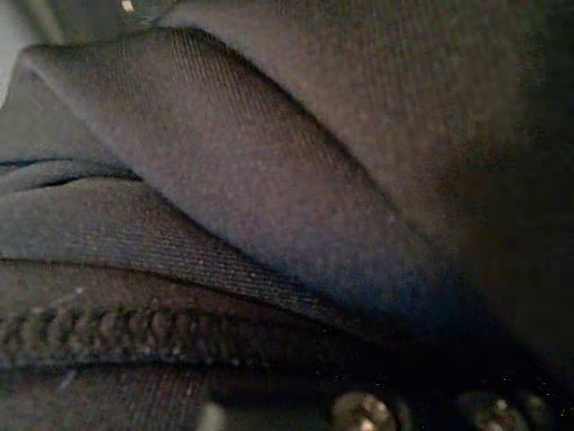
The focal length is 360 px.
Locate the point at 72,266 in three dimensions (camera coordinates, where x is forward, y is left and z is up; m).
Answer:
(0.067, 0.040, -0.011)

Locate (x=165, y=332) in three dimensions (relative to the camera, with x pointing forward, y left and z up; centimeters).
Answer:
(6.6, 2.2, -2.2)

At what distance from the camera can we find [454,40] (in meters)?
0.07

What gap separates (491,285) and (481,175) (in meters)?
0.02

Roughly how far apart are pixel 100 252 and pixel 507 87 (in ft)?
0.27

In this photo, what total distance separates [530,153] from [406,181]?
0.077ft

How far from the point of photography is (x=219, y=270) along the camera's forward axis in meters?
0.06

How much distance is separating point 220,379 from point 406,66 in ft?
0.23

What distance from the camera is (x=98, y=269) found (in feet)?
0.22

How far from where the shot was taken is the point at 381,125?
2.89 inches

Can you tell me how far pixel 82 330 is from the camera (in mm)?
65

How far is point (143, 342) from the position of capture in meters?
0.07

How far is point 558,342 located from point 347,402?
45mm

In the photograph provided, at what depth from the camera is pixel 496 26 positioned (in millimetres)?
68

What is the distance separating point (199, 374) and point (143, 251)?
2.4cm

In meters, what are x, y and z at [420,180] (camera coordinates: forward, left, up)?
(0.073, -0.027, 0.006)

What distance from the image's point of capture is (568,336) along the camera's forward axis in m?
0.07

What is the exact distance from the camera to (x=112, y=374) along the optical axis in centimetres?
6.4
